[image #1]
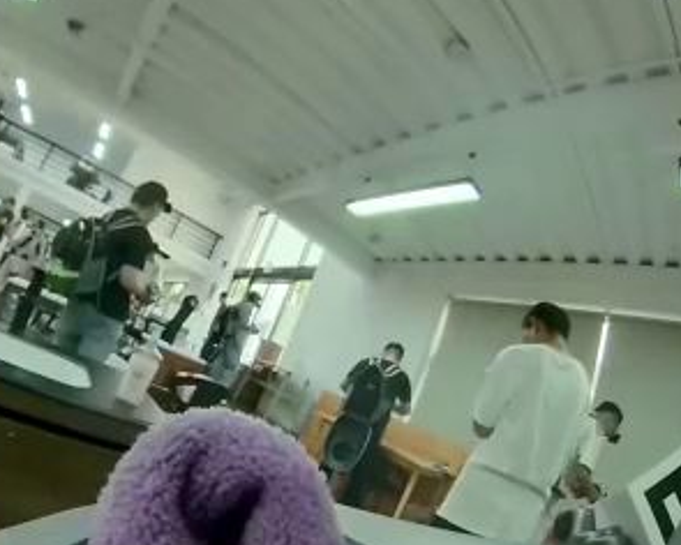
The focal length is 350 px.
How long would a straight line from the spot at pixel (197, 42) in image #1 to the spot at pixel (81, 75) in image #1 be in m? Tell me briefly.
About 1.31 metres apart.
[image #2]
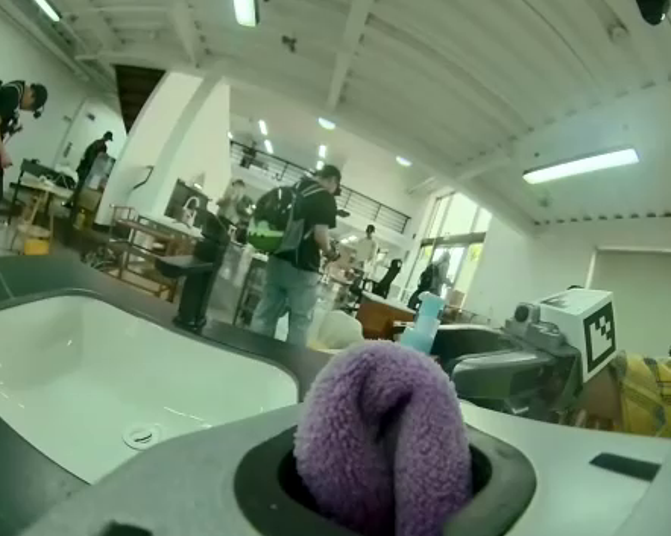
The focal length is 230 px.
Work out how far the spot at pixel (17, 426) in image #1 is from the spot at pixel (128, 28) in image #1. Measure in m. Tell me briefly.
About 3.00 metres.
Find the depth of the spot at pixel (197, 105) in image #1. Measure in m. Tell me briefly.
The depth is 2.99 metres.
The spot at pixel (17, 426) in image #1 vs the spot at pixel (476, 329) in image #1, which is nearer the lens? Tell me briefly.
The spot at pixel (17, 426) in image #1, it seems.
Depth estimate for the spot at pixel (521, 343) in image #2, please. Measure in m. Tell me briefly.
Estimated at 0.18 metres.
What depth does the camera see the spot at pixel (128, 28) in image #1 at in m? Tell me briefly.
Close to 2.14 metres.
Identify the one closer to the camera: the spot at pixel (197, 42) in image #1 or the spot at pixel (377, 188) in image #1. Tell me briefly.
The closer one is the spot at pixel (197, 42) in image #1.
